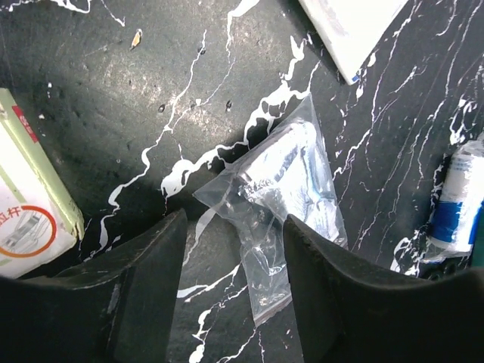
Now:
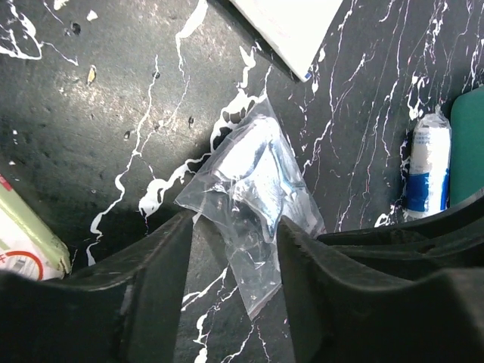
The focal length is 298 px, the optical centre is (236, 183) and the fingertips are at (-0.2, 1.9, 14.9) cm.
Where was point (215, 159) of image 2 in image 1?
[244, 159]
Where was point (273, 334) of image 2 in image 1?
[273, 343]
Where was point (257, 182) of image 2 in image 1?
[283, 190]
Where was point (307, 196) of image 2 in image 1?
[334, 208]
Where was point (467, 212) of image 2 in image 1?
out of view
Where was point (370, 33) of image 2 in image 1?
[425, 46]
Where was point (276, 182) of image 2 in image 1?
[303, 190]
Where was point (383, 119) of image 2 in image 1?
[423, 138]
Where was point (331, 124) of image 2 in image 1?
[369, 134]
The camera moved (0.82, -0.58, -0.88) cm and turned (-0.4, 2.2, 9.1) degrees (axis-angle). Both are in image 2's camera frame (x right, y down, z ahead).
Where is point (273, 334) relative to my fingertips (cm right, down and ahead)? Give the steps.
Same point in image 1: (273, 343)
Lens distortion: small
With the camera's turn undone = (273, 343) rotated by (0.4, -2.2, -9.1) degrees = (286, 333)
Shift in x = 286 - 273 = 13 px
Pixels from centre = 286 - 236 = 50 px
Depth = (focal length * move right - pixels from centre * move ahead) / shift = (298 * 0.82 - 50 * (-0.88)) / 13 = (244.36 - (-44)) / 13 = 288.36 / 13 = 22.2 cm
Right of the camera ≈ 2.8 cm
Down from the camera ≈ 11.4 cm
From the fingertips = (right, down, depth) - fingertips = (2.8, 11.4, 22.2) - (-0.2, 1.9, 14.9) = (3.0, 9.5, 7.3) cm
Between the fingers? no
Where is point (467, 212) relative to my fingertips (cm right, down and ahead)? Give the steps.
Same point in image 1: out of view, so can't triangulate
Estimated depth ≈ 16.4 cm
Right of the camera ≈ 13.0 cm
Down from the camera ≈ 1.6 cm
From the fingertips = (right, down, depth) - fingertips = (13.0, 1.6, 16.4) - (-0.2, 1.9, 14.9) = (13.2, -0.3, 1.5) cm
Between the fingers? no
